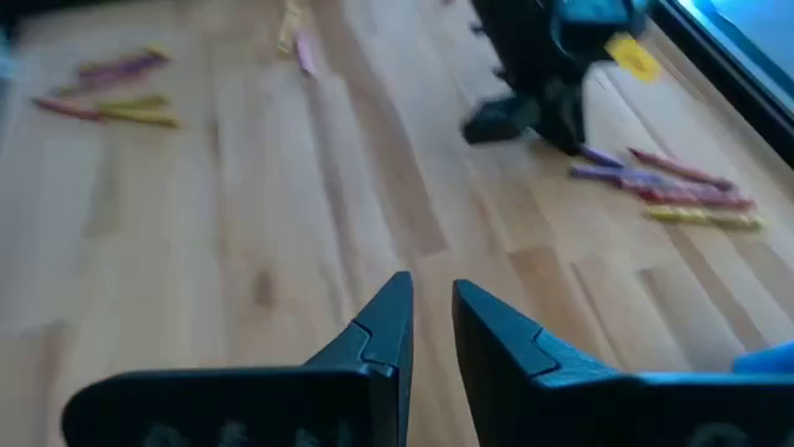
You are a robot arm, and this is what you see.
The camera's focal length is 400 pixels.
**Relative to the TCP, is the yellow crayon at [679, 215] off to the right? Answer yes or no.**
yes

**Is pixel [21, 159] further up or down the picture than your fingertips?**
up

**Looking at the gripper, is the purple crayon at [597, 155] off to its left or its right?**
right

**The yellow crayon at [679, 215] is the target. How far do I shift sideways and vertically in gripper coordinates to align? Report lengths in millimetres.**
222 millimetres right and 56 millimetres down

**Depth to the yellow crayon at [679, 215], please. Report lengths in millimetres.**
about 338 millimetres

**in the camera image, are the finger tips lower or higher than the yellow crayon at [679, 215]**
lower

